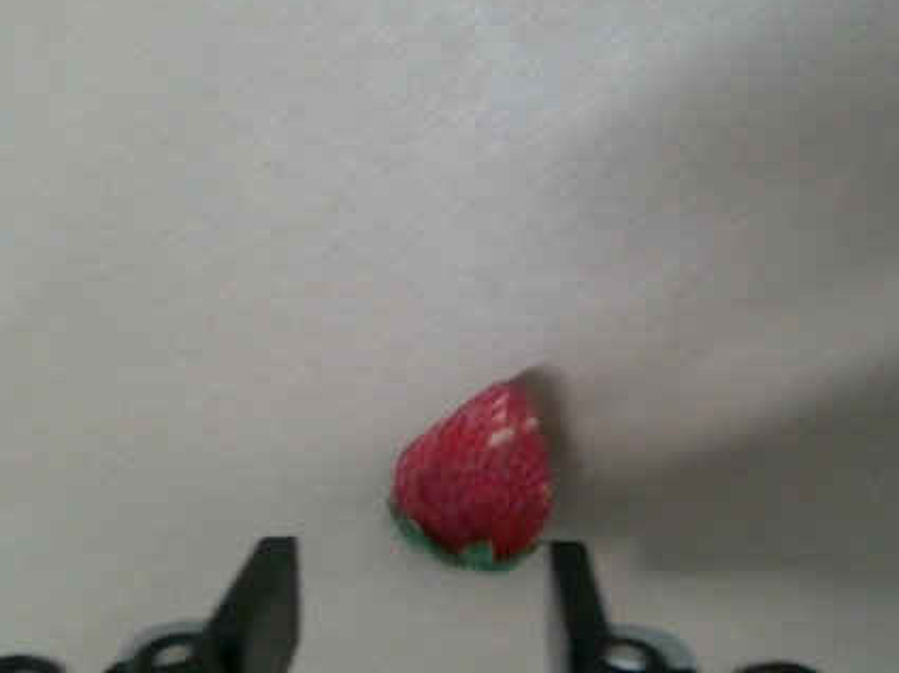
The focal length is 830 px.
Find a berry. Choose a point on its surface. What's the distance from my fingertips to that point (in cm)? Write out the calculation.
Where the fingertips would meet: pixel (426, 584), depth ≈ 16.4 cm
Berry: pixel (476, 478), depth ≈ 16.6 cm
Ahead = object depth − fingertip depth = 16.6 − 16.4 = 0.2 cm
Right of the fingertips ≈ 1.0 cm
Down from the fingertips ≈ -2.1 cm
Distance = √(ahead² + right² + down²) = √(0.2² + 1.0² + (-2.1)²) = 2.3 cm
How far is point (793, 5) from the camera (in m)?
0.142
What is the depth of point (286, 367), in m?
0.192
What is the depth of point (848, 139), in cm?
14.5
